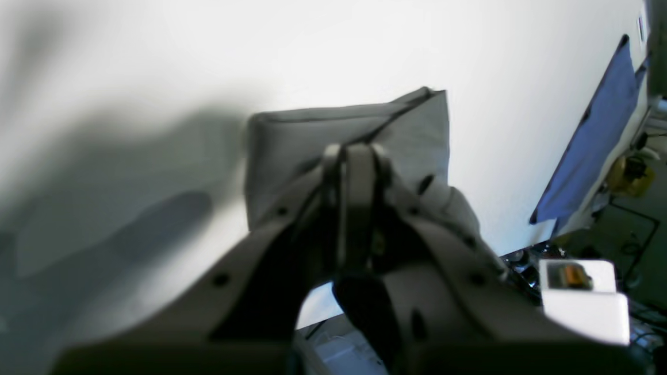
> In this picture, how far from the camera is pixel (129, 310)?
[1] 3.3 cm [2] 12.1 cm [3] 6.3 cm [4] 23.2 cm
[4] 23.2 cm
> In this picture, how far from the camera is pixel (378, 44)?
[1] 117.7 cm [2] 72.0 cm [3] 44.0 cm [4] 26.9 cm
[4] 26.9 cm
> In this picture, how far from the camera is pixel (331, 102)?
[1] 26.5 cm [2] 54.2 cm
[1] 26.5 cm
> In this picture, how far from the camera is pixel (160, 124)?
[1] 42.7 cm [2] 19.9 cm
[2] 19.9 cm
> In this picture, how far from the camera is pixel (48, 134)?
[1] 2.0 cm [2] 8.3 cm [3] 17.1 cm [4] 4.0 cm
[3] 17.1 cm
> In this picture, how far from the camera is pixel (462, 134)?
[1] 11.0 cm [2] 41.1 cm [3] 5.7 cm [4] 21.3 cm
[2] 41.1 cm
